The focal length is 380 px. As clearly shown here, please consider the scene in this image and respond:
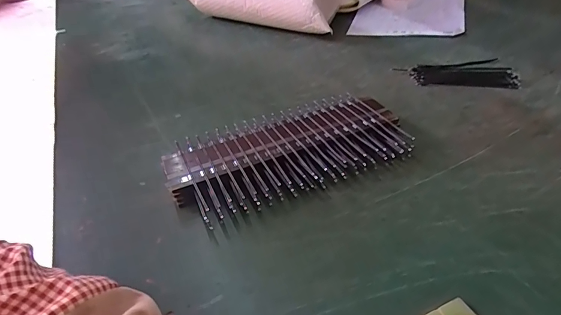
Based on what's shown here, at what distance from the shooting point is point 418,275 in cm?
30.8

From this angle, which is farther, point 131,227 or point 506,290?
point 131,227

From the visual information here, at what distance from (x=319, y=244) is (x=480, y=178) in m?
0.188

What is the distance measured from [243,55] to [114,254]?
0.439 m

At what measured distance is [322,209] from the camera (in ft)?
1.230

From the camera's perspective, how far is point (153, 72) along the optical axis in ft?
2.247

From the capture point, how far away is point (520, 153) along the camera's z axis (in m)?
0.417

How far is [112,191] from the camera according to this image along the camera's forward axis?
1.372 ft

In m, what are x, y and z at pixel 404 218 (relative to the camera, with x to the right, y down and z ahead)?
(0.118, 0.058, 0.358)

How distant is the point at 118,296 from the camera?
0.839ft

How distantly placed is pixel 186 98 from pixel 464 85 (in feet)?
1.390

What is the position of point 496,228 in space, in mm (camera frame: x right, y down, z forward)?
(194, 64, 339)

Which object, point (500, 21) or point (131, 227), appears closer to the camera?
point (131, 227)

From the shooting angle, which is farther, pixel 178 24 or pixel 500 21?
pixel 178 24

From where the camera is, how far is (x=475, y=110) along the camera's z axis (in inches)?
19.36

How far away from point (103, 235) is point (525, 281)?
373 millimetres

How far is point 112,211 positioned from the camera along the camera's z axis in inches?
15.59

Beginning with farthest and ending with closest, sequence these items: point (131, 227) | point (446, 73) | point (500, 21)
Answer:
1. point (500, 21)
2. point (446, 73)
3. point (131, 227)

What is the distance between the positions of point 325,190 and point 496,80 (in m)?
0.325

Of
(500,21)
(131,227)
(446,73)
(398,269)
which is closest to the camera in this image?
(398,269)

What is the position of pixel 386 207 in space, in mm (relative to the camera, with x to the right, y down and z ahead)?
(104, 49, 372)

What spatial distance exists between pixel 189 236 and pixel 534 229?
1.022ft

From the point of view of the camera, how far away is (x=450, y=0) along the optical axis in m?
0.794
